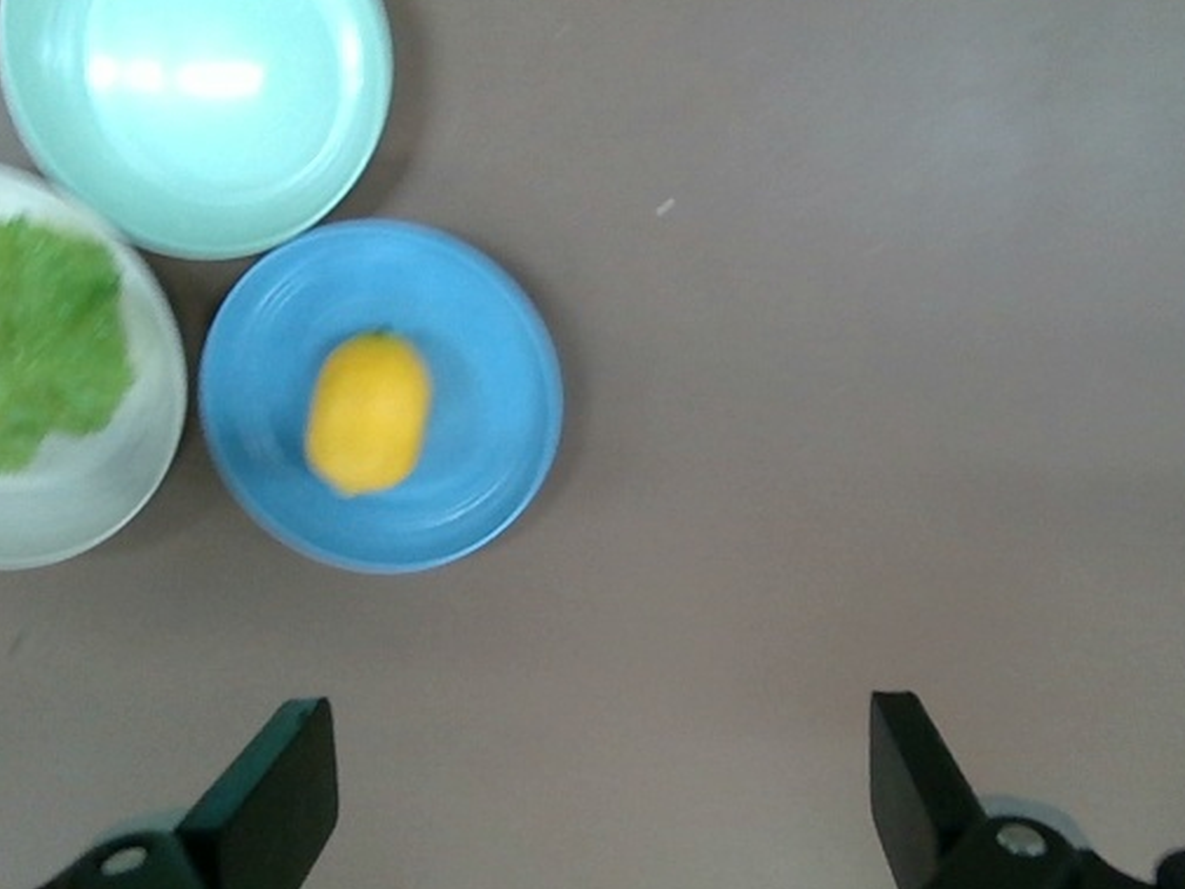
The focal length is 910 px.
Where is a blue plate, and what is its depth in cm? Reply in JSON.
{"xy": [482, 317], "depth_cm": 49.8}
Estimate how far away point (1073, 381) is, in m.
0.520
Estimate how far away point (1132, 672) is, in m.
0.561
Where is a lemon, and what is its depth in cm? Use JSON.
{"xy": [369, 414], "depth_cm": 45.9}
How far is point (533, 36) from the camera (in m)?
0.479
